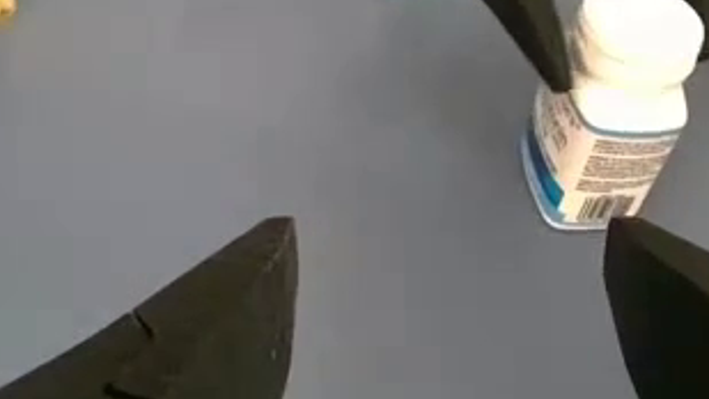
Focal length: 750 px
Can you see the white bottle?
yes
Does point (x=113, y=60) sit beyond the 60 centimeters mark from the camera?
no
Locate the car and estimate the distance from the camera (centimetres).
I don't see the car anywhere in the frame.
